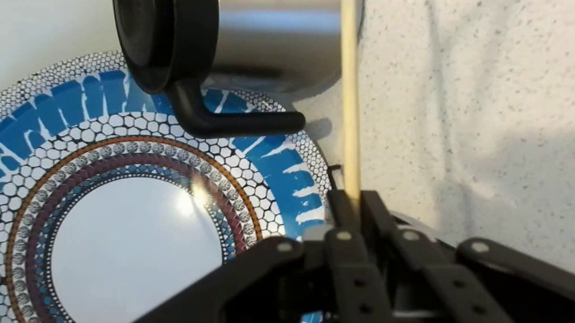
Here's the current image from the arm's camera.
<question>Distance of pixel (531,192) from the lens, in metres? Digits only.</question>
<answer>0.285</answer>
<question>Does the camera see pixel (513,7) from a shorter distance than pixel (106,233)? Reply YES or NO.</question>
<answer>YES.</answer>
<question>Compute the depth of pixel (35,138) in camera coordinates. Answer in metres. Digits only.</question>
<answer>0.420</answer>
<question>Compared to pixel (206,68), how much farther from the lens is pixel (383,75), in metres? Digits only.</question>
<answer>0.050</answer>
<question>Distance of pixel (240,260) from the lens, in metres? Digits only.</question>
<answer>0.113</answer>
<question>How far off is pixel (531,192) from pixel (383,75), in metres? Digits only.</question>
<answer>0.149</answer>
